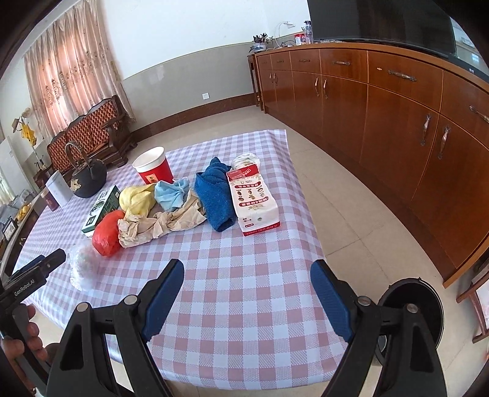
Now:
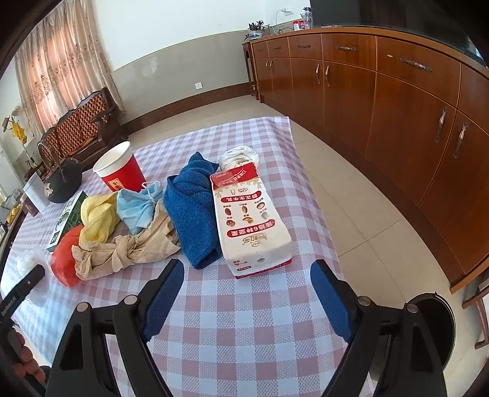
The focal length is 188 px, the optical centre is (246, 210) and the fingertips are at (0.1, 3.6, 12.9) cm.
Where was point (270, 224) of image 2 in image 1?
[266, 199]
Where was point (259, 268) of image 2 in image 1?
[259, 226]
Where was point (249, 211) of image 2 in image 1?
[252, 193]
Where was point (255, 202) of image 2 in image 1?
[256, 188]
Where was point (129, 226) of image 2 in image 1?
[165, 207]
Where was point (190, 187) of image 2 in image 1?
[214, 178]
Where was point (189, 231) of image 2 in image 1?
[213, 207]
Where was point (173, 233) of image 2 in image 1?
[201, 209]
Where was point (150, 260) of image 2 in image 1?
[183, 227]
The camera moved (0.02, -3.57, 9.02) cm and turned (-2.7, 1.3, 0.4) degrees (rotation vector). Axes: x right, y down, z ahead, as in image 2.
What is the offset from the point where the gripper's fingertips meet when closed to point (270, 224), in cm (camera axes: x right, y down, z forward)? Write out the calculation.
Match in image 1: (266, 199)
Lens distortion: small
Corrected for the turn = (266, 199) rotated by (2.7, -1.3, -0.4) degrees = (262, 190)
Shift in y = 190 - 224 = -34 px
Pixels from centre = 190 - 210 = -20 px
Depth = (focal length * move down - pixels from centre * move ahead) / shift = (188 * (-3.57) - (-20) * 9.02) / (-34) = (-671.16 - (-180.4)) / (-34) = -490.76 / (-34) = 14.4 cm
Right of the camera = (x - centre x) * depth / focal length = (270 - 246) * 14.4 / 188 = 1.8 cm
Down from the camera = (y - centre y) * depth / focal length = (224 - 210) * 14.4 / 188 = 1.1 cm
Offset = (right, down, depth) - fingertips = (1.8, 1.1, 14.4) - (0.1, 3.6, 12.9) = (1.7, -2.5, 1.5) cm
Between the fingers? no
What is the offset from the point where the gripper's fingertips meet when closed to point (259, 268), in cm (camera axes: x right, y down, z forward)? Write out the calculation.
Match in image 1: (259, 226)
Lens distortion: small
Corrected for the turn = (259, 226) rotated by (2.7, -1.3, -0.4) degrees = (255, 217)
Shift in y = 217 - 268 = -51 px
Pixels from centre = 217 - 210 = 7 px
Depth = (focal length * move down - pixels from centre * move ahead) / shift = (188 * (-3.57) - 7 * 9.02) / (-51) = (-671.16 - 63.14) / (-51) = -734.3 / (-51) = 14.4 cm
Right of the camera: about 1.0 cm
Down from the camera: about 4.6 cm
Offset = (right, down, depth) - fingertips = (1.0, 4.6, 14.4) - (0.1, 3.6, 12.9) = (0.9, 1.0, 1.5) cm
Between the fingers? maybe
